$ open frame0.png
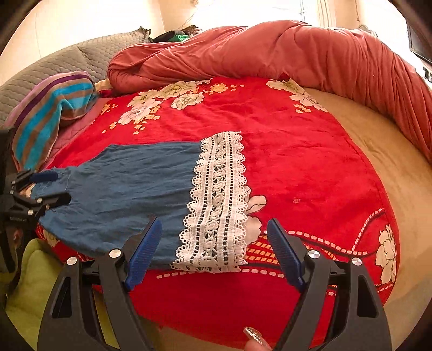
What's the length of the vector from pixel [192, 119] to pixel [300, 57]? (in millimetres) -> 485 millimeters
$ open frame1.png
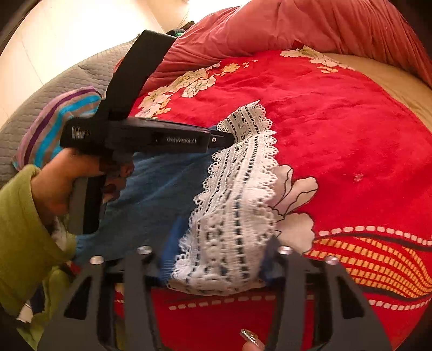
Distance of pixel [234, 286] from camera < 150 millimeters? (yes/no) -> Yes
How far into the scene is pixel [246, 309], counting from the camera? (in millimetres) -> 78 millimeters
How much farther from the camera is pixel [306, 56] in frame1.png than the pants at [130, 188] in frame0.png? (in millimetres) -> 81 millimeters
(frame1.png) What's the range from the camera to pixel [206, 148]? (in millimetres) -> 138 millimeters
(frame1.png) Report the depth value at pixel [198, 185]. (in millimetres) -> 147 millimeters
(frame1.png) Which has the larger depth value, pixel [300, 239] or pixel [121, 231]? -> Pixel [121, 231]
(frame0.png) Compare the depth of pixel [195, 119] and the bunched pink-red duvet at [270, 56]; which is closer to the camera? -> Pixel [195, 119]
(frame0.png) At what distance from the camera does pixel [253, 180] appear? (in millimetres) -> 211 millimeters
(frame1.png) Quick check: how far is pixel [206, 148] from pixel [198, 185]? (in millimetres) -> 34 millimeters
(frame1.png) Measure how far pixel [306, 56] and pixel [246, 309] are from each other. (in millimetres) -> 525 millimeters
